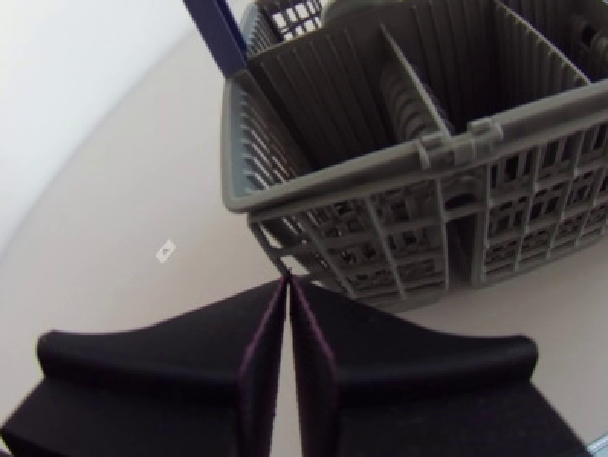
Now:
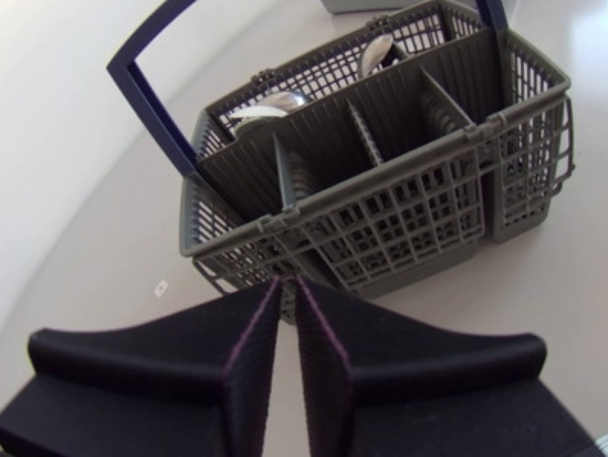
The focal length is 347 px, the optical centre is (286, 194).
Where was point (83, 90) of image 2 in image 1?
[90, 18]
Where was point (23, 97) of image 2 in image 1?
[22, 23]
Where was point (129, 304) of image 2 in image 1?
[126, 271]
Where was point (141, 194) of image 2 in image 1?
[149, 135]
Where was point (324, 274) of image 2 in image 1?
[446, 256]
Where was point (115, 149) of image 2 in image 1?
[122, 85]
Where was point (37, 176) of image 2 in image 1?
[31, 113]
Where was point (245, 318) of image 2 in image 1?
on the gripper
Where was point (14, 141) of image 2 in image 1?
[7, 73]
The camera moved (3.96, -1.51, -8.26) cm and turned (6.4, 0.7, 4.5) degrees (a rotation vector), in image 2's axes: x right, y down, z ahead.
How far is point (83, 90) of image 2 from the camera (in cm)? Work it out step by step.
Same point in image 1: (90, 18)
Lens distortion: too large to triangulate
Depth by eye ≈ 56.3 cm
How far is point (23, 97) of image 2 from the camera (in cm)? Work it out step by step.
Same point in image 1: (22, 23)
Lens distortion: too large to triangulate
Depth by eye ≈ 48.0 cm
